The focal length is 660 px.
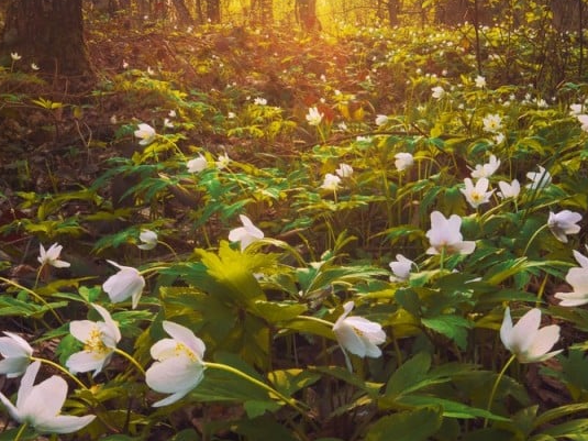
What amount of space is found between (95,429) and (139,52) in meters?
6.61

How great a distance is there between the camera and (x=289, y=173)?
11.5ft

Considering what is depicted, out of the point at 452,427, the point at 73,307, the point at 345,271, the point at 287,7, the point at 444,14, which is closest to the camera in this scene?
the point at 452,427

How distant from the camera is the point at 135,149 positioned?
4.64 m

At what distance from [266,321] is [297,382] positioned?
0.14 meters

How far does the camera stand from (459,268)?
168cm

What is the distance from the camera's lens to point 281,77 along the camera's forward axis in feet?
24.9

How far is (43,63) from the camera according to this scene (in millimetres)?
5727

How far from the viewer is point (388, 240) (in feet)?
8.21

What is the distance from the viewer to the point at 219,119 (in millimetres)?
5361

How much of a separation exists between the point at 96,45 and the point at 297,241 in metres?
5.03

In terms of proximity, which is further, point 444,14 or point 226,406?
point 444,14

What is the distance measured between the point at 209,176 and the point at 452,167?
1406 mm

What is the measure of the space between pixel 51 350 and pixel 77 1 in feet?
14.2

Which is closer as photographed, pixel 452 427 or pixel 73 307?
pixel 452 427

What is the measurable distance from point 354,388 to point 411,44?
809 cm

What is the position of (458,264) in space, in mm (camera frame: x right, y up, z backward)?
(423, -113, -1713)

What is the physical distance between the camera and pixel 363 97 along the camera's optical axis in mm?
6878

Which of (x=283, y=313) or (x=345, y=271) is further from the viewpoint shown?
(x=345, y=271)

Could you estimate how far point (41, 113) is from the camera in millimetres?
5108

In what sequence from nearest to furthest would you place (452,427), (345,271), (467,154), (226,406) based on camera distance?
(452,427)
(345,271)
(226,406)
(467,154)

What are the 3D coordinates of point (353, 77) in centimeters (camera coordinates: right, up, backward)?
(71, 173, -802)

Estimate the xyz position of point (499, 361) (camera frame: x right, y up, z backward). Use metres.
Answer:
(0.56, -0.39, -1.83)
